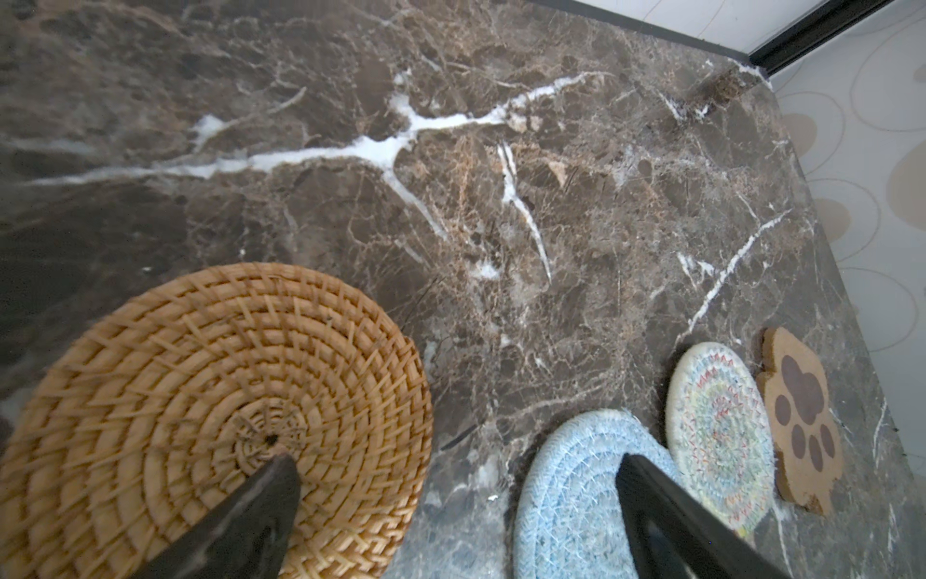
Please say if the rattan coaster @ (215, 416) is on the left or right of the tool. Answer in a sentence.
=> The side of the gripper that the rattan coaster @ (215, 416) is on is the left.
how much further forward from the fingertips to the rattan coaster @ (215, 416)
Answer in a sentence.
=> Along the gripper's pointing direction, the rattan coaster @ (215, 416) lies ahead of the fingertips by 0.008 m.
